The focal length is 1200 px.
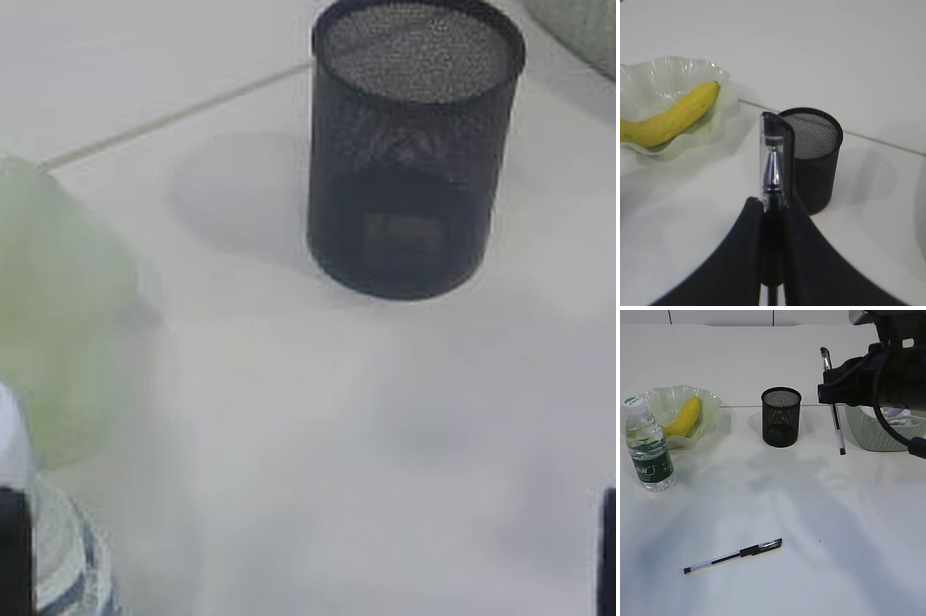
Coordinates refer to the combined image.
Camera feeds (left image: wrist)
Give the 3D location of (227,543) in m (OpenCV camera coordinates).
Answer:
(-0.028, 0.081, 0.422)

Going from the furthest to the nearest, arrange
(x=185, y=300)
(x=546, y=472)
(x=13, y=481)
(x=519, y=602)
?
(x=185, y=300), (x=546, y=472), (x=519, y=602), (x=13, y=481)

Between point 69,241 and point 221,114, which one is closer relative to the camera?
point 69,241

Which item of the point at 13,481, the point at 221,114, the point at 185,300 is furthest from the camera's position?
the point at 221,114

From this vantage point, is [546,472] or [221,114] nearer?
[546,472]

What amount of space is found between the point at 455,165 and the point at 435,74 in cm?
5.7

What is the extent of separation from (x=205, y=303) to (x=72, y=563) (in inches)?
9.51

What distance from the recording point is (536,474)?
1.464 feet

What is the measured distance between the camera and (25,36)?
62.8 cm

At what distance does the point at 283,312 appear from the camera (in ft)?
1.634

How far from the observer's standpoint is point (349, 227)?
0.487m

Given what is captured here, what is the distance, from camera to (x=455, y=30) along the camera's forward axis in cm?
48.8

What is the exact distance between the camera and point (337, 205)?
0.486m

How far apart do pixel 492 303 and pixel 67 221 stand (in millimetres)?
179

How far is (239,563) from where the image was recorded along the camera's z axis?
416 mm

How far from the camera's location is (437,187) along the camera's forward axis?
1.521 feet

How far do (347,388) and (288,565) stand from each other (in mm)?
81

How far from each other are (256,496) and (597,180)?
239 mm

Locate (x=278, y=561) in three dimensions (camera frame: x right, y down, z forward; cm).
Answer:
(-1.0, 8.6, 41.7)

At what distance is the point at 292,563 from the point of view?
41.7cm

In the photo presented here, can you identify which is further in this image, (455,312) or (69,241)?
(455,312)

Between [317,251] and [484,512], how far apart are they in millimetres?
140

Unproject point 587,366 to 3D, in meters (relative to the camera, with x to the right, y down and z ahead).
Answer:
(0.111, 0.023, 0.483)
